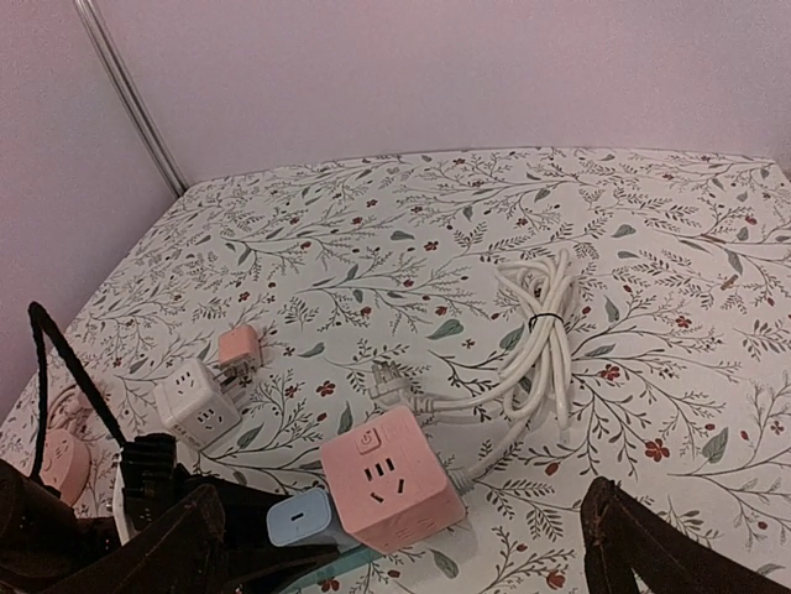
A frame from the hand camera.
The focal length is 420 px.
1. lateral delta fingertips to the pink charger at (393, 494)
0.1 inches left
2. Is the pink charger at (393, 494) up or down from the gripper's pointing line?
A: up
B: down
B: down
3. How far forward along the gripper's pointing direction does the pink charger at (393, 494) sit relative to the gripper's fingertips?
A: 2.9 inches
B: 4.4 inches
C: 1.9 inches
A: 2.9 inches
